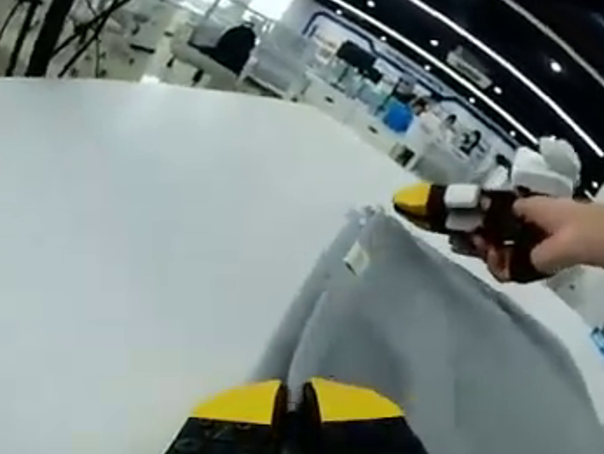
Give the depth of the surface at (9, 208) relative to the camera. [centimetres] Approx. 12.1 cm.
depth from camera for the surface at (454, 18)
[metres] Approx. 4.333 m.
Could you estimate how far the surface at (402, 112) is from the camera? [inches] Approx. 132.9 in.
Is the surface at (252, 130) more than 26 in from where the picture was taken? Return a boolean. False
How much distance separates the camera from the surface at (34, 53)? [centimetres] Approx. 39.8 cm.
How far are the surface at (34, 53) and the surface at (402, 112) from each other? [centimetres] Approx. 338.5 cm.
